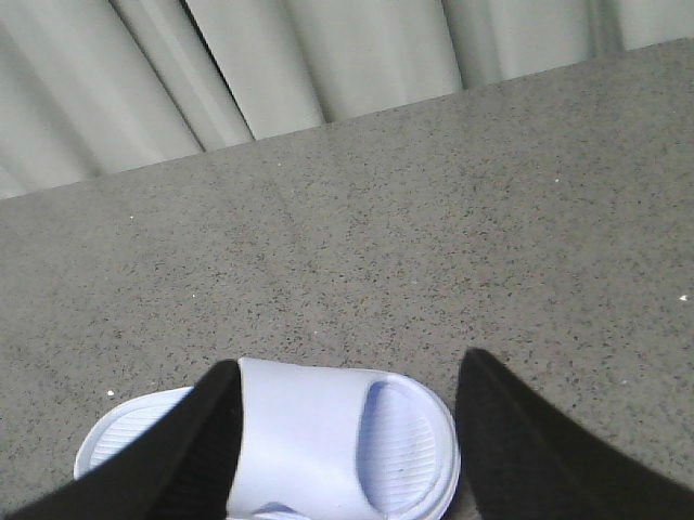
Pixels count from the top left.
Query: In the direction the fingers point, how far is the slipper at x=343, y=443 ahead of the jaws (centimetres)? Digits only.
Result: 12.0
